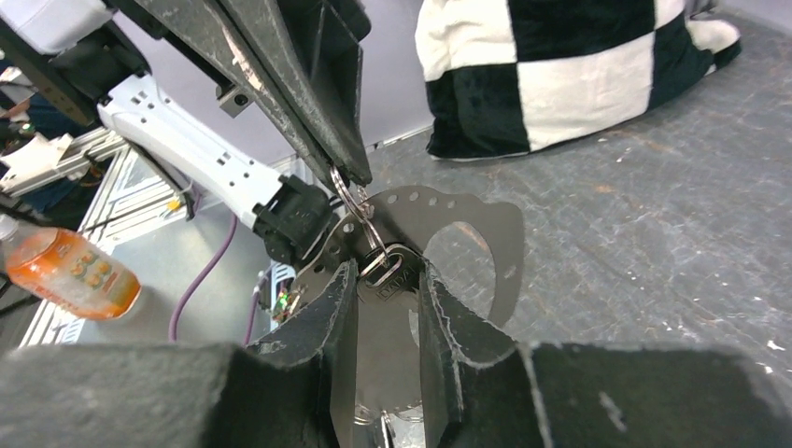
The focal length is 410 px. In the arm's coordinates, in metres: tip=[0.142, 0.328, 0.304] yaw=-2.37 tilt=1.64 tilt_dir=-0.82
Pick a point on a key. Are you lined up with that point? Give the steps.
Key: pixel (390, 274)
Spot straight below the gripper: (389, 270)
Gap right in the picture ~ 0.001 m
Gap up in the picture ~ -0.006 m
Picture right, in the arm's axes = (cos(yaw), sin(yaw)) = (cos(-2.37), sin(-2.37)) = (-0.717, -0.697)
Picture up, in the arm's axes = (-sin(yaw), cos(yaw)) = (0.697, -0.717)
Move = gap right * picture right + gap up * picture up = 0.001 * (-0.717, -0.697) + (-0.006) * (0.697, -0.717) = (-0.005, 0.004) m
New position = tip + move = (0.142, 0.328) + (-0.005, 0.004) = (0.137, 0.332) m
Distance to move = sqrt((-0.005)**2 + 0.004**2) = 0.006 m
Lined up (within 0.02 m)? 0.006 < 0.02, so yes
